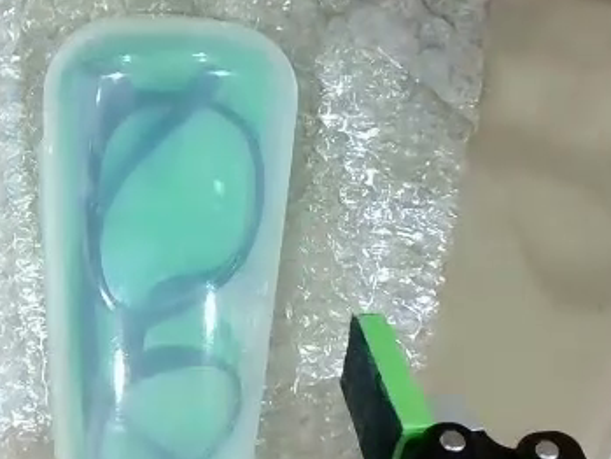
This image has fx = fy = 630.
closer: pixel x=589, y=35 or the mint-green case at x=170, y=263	pixel x=589, y=35
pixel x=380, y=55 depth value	166 mm
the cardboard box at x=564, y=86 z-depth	145 mm
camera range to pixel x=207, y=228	161 mm
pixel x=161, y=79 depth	146 mm
